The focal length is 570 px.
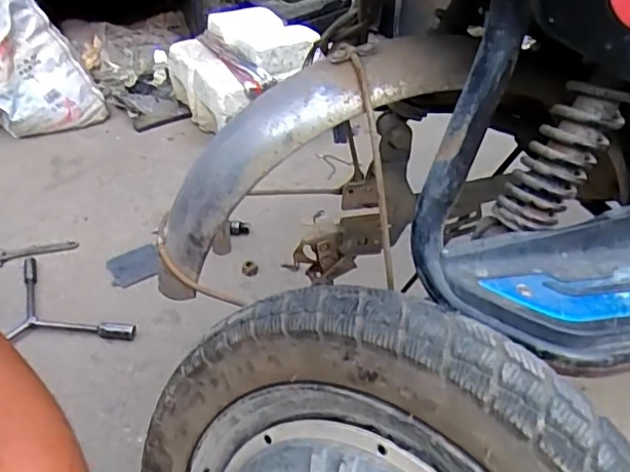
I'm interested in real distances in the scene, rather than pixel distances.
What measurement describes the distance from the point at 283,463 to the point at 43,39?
1019 mm

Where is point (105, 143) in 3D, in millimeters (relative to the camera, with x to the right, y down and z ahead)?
(-421, -186, 1116)

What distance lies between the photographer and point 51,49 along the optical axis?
107.8cm

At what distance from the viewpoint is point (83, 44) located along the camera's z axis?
129.9cm

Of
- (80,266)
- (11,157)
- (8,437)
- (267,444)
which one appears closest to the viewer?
(8,437)

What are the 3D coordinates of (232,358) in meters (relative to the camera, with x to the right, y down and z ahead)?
(-0.052, 0.076, 0.366)

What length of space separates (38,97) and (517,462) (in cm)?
109.7

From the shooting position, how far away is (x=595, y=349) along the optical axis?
33.0cm

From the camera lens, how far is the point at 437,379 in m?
0.296

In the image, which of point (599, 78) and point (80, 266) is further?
point (80, 266)

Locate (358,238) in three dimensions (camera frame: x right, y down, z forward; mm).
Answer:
(44, 2, 601)

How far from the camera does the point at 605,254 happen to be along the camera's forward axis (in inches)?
14.90

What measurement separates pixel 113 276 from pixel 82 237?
11.0 cm

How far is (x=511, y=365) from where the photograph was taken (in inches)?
11.49

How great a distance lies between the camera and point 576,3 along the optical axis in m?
0.274

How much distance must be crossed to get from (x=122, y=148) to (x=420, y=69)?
857mm

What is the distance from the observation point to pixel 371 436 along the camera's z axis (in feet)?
1.101

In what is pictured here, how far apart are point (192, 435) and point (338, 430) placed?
4.48 inches

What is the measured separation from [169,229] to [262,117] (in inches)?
4.62

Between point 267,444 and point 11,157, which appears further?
point 11,157

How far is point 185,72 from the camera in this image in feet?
3.687

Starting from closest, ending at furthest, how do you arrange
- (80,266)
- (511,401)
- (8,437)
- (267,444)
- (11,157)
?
(511,401) < (8,437) < (267,444) < (80,266) < (11,157)

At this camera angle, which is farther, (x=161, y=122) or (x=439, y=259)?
(x=161, y=122)
